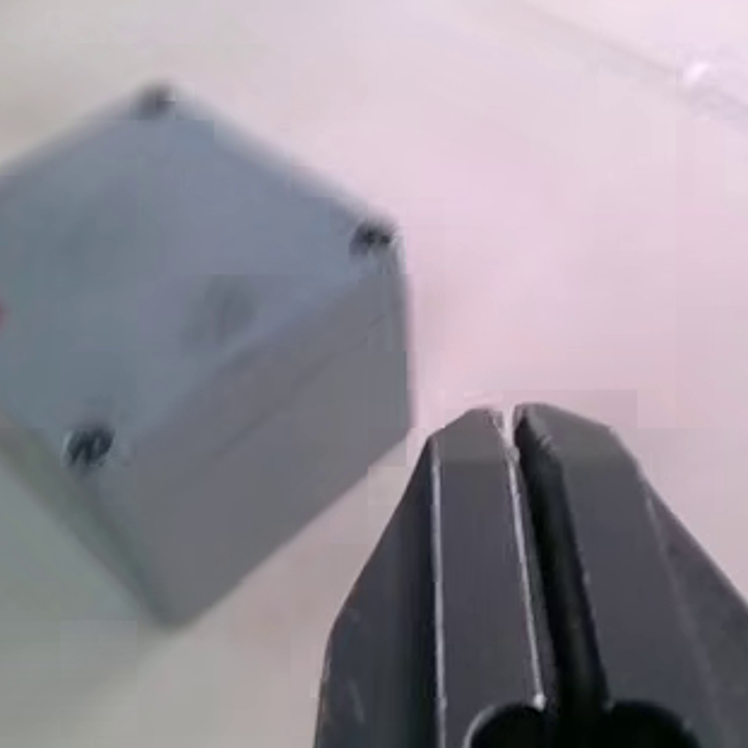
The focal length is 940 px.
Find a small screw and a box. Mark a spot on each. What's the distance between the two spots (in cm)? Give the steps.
Small screw: pixel (90, 443), depth ≈ 14.6 cm
Box: pixel (159, 311), depth ≈ 16.5 cm
Difference in the image plane ≈ 2.3 cm
Depth difference = 16.5 - 14.6 = 1.9 cm
Straight-line distance = √(difference in the image plane² + depth difference²) = √(2.3² + 1.9²) = 3.0 cm
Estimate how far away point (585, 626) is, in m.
0.064
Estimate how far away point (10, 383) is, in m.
0.156
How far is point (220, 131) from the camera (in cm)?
19.9
